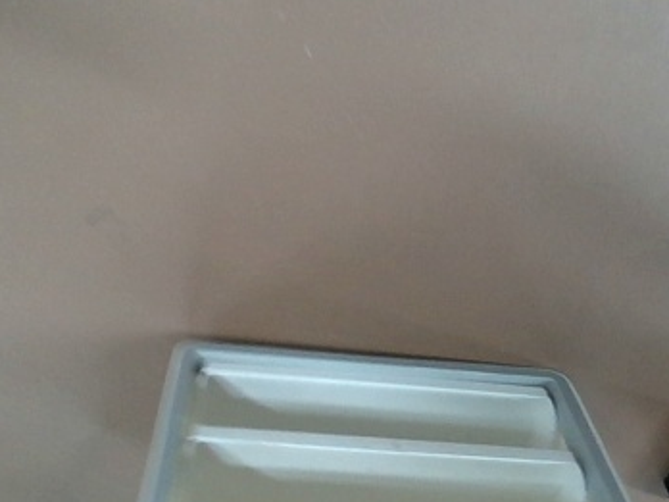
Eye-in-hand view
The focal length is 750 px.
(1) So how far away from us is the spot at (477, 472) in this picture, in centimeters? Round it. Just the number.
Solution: 48
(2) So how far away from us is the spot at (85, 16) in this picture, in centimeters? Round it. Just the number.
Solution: 43
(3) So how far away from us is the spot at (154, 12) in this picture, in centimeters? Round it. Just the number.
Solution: 43
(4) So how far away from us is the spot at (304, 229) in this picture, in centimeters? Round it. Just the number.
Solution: 50
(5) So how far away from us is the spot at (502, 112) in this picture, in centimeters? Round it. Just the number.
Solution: 46
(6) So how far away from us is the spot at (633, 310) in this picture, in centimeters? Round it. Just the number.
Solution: 53
